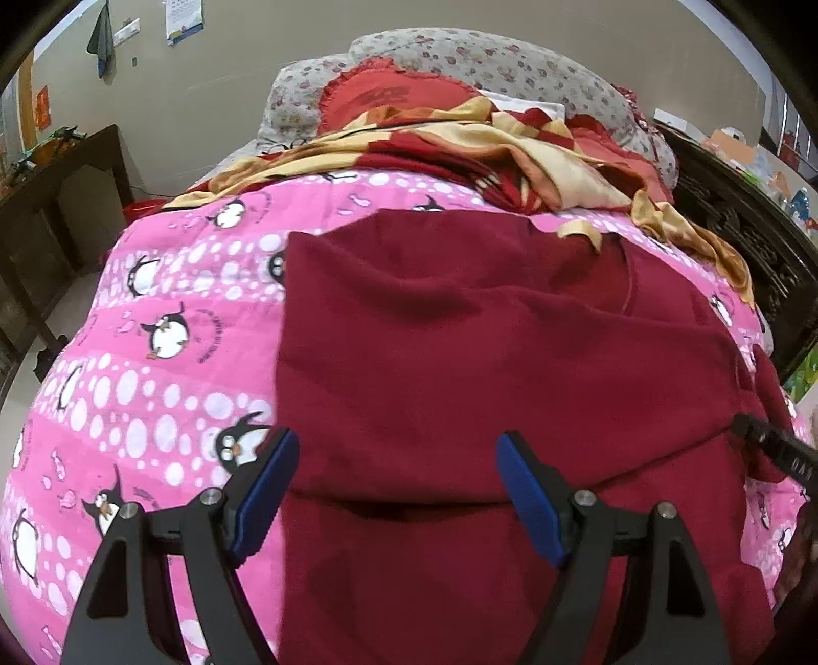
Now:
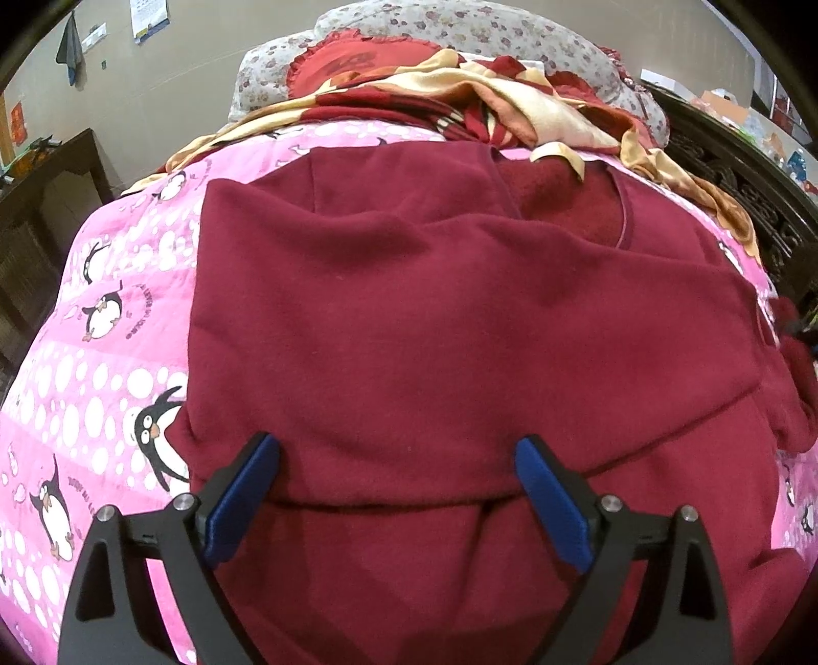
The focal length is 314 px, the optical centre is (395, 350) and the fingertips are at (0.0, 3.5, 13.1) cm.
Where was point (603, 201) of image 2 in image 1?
[614, 272]
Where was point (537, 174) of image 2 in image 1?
[564, 250]
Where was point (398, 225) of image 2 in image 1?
[455, 291]
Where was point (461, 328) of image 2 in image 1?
[498, 374]
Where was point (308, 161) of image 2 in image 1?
[375, 221]
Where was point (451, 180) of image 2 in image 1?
[495, 252]
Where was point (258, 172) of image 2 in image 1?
[322, 218]
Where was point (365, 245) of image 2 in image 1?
[429, 305]
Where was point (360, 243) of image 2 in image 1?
[425, 303]
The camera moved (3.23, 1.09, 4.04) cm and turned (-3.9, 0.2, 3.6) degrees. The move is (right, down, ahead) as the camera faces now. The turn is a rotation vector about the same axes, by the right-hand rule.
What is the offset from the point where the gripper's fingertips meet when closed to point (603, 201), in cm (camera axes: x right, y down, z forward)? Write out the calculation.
In image 1: (614, 272)
Lens distortion: too large to triangulate
Estimated depth ~ 15.8 cm
Right of the camera ~ 13.9 cm
Down from the camera ~ -9.9 cm
From the fingertips = (right, down, depth) - fingertips = (13.9, -9.9, 15.8) - (0.0, 3.5, 13.1) = (13.9, -13.4, 2.7) cm
Would the fingertips close on that exact spot? no
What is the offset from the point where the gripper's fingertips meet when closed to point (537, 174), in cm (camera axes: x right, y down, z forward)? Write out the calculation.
In image 1: (564, 250)
Lens distortion: too large to triangulate
Estimated depth ~ 15.2 cm
Right of the camera ~ 8.5 cm
Down from the camera ~ -10.5 cm
From the fingertips = (right, down, depth) - fingertips = (8.5, -10.5, 15.2) - (0.0, 3.5, 13.1) = (8.5, -14.0, 2.1) cm
Would the fingertips close on that exact spot? no
